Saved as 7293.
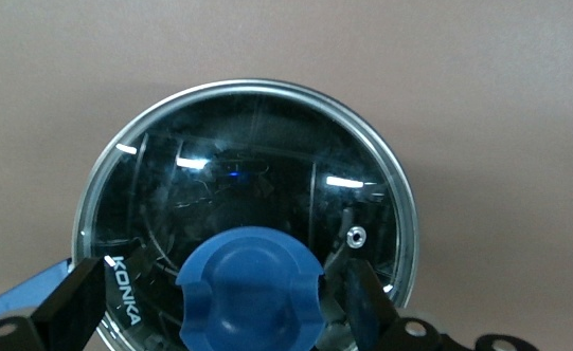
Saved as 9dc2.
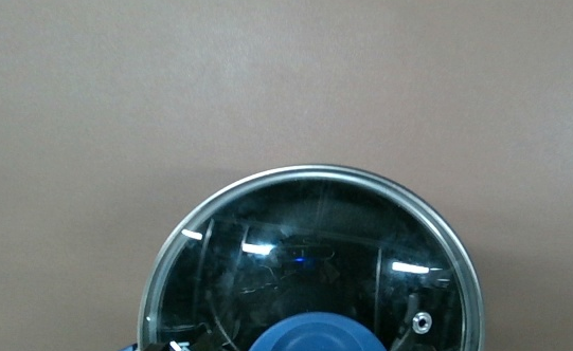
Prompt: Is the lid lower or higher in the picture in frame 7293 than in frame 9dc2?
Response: higher

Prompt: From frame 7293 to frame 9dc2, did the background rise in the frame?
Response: no

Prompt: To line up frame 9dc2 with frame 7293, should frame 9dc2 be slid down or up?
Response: up

